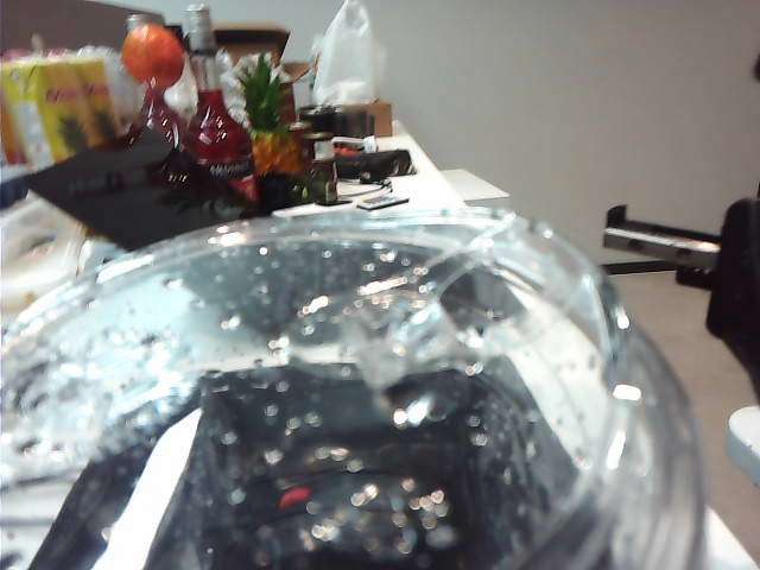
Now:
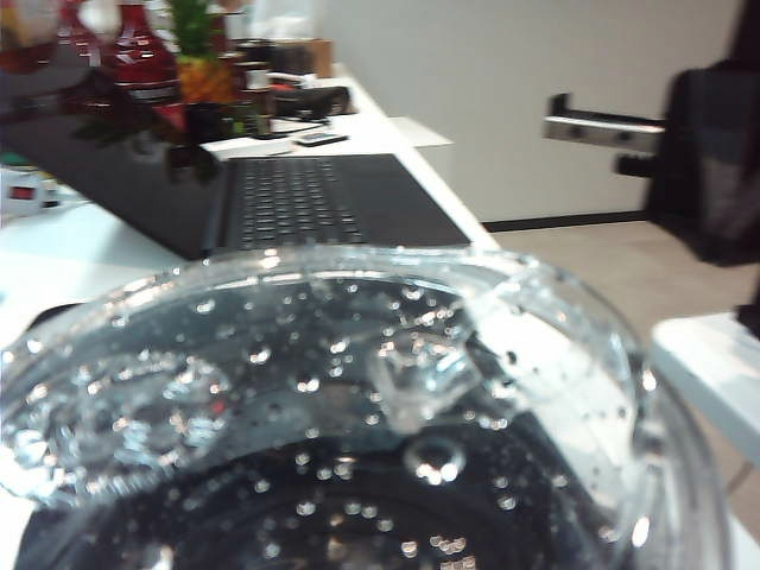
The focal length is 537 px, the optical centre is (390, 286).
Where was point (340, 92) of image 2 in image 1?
[400, 154]
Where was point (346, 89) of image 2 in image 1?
[407, 152]
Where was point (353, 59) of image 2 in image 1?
[410, 118]
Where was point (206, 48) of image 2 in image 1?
[275, 122]
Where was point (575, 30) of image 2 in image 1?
[633, 78]
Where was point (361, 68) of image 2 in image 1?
[419, 124]
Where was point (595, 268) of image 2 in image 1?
[664, 317]
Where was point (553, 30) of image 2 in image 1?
[611, 79]
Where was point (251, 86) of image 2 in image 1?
[318, 157]
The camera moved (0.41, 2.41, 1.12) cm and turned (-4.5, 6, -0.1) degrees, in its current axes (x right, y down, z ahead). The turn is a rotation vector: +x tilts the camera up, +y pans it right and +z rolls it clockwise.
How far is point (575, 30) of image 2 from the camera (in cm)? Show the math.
Same point in image 1: (633, 78)
Lens distortion: small
With the camera's turn undone = (633, 78) rotated by (4.5, -6, 0.1) degrees = (575, 38)
Parallax in y = 38 - 30 = 8 px, too small to triangulate
Depth: about 198.8 cm
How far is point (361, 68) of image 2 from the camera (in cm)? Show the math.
Same point in image 1: (419, 124)
Lens distortion: small
With the camera's turn undone = (419, 124) rotated by (4.5, -6, 0.1) degrees = (363, 77)
Parallax in y = 77 - 68 = 9 px, too small to triangulate
Depth: about 187.1 cm
